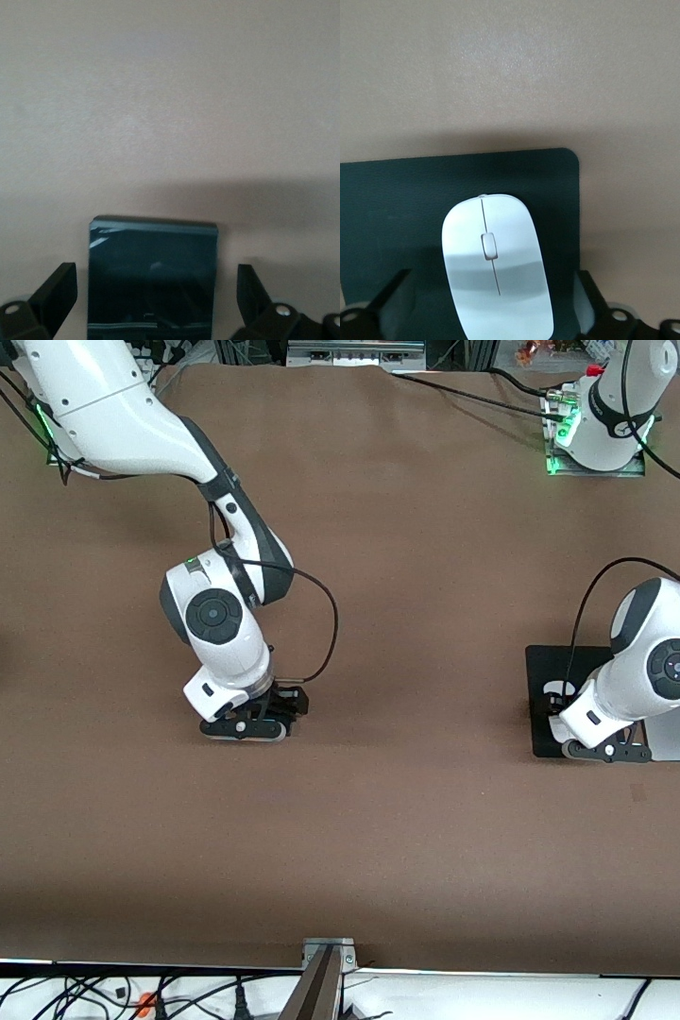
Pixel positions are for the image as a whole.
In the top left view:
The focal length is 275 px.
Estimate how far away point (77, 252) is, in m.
0.17
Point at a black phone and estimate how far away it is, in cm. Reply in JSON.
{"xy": [152, 277], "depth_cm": 15.0}
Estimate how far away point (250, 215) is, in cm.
16.1
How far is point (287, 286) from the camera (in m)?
0.16
